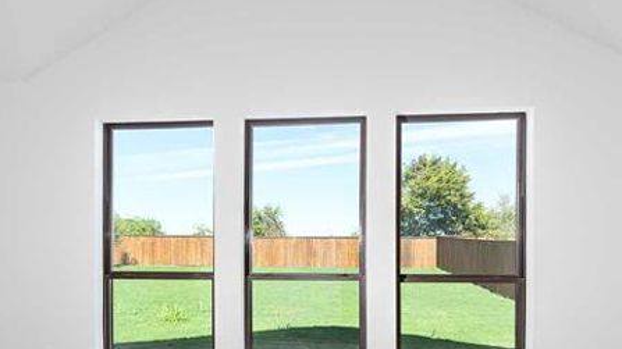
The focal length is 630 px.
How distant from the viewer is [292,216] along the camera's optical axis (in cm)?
507

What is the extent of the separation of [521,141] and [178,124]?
2691 millimetres

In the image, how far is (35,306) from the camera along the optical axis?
493cm

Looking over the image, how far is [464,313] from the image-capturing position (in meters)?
4.83

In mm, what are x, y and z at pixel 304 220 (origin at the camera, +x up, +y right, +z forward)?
(-386, -66, 5063)

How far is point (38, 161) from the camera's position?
509cm

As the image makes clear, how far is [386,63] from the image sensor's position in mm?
4989

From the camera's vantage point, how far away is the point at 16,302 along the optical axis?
4.94 metres

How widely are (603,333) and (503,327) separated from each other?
26.7 inches

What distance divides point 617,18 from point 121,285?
4.14 meters

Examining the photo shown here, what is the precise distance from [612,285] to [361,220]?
187 cm

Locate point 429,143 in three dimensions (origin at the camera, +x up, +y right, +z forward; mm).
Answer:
(210, 905, 5054)

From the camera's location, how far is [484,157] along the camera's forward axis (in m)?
5.01

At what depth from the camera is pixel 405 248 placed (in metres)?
4.93

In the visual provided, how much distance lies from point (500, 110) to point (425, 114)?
0.55m

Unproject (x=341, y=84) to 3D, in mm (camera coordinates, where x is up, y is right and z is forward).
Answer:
(663, 219, 4995)

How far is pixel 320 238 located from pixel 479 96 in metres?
1.59

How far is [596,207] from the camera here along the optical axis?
4691 mm
